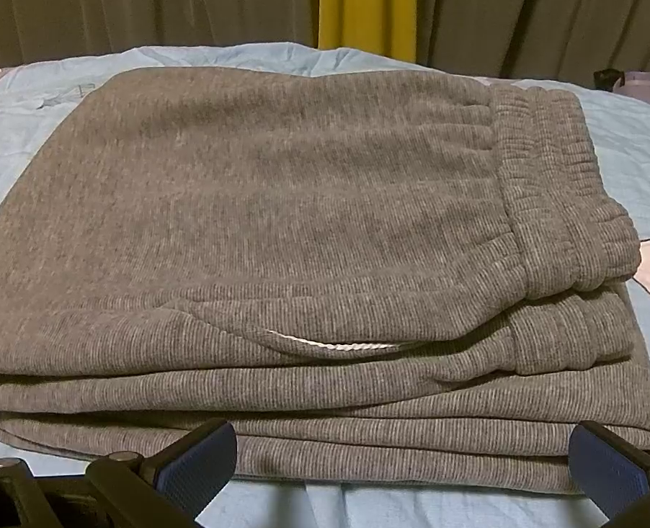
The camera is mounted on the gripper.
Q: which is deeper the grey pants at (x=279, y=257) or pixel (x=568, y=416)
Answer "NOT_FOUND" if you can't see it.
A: The grey pants at (x=279, y=257)
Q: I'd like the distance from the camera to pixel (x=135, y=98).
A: 31.8 centimeters
